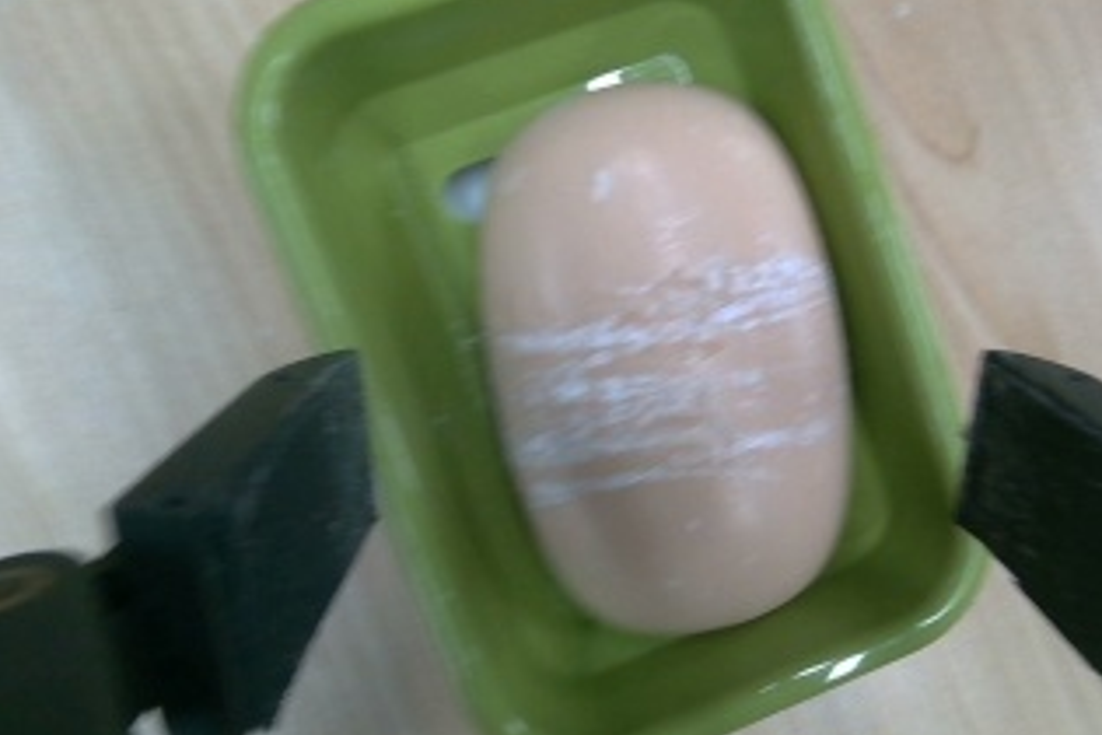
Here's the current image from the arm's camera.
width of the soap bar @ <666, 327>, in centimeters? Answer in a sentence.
From the image, the width of the soap bar @ <666, 327> is estimated at 5.7 cm.
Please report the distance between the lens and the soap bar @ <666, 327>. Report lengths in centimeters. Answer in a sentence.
The z-distance from the camera to the soap bar @ <666, 327> is 11.9 cm.
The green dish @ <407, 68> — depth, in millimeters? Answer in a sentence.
Along the camera's viewing axis, the green dish @ <407, 68> is 129 mm out.
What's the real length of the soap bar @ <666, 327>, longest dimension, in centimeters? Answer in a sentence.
In the real world, the longest dimension of the soap bar @ <666, 327> is about 9.2 cm.
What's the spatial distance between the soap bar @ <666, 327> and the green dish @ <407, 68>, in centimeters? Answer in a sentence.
The direct distance between the soap bar @ <666, 327> and the green dish @ <407, 68> works out to 6.3 cm.
